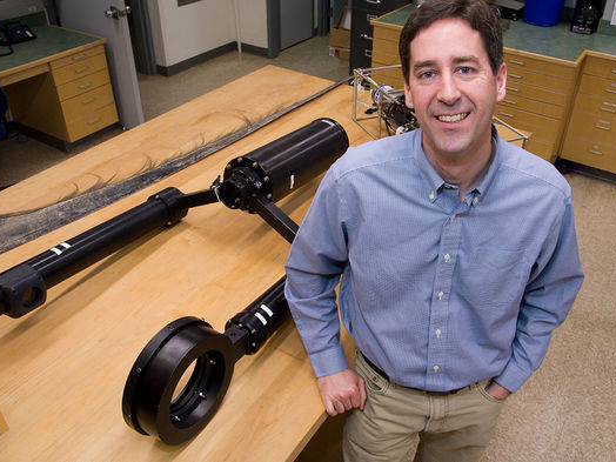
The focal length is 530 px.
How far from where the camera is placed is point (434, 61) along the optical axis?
930 millimetres

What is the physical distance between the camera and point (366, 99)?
2.33 metres

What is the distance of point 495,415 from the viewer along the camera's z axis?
3.98 feet

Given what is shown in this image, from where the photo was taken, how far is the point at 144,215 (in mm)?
1525

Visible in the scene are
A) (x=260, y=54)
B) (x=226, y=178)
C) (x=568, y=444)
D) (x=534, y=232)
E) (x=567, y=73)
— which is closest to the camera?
(x=534, y=232)

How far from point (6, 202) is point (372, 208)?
47.9 inches

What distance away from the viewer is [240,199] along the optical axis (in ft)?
5.15

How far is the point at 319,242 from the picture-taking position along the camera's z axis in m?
1.10

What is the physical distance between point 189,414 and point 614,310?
222 centimetres

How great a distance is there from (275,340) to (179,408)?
0.94 ft

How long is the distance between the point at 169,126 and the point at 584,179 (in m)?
2.84

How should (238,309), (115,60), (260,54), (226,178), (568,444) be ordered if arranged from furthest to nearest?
(260,54) → (115,60) → (568,444) → (226,178) → (238,309)

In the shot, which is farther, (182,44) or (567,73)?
(182,44)

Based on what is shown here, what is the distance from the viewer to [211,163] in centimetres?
189

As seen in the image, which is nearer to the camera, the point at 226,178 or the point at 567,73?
the point at 226,178

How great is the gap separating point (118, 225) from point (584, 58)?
297 centimetres

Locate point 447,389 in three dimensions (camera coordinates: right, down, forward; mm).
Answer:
(296, 337, 1112)

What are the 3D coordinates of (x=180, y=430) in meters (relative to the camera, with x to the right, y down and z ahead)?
(-0.24, 0.38, 1.04)

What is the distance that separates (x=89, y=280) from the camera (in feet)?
4.71

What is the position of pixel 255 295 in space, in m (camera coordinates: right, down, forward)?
(-0.13, 0.17, 1.38)

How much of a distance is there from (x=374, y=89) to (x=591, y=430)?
5.16 feet

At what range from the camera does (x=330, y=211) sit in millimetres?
1057

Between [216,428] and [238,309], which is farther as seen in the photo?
[238,309]
